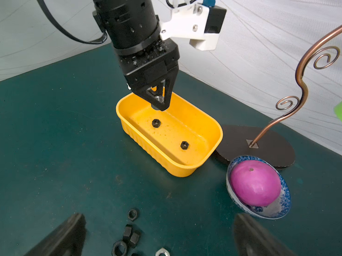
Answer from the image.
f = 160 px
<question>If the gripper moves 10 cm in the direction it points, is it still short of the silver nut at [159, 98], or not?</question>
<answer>Yes</answer>
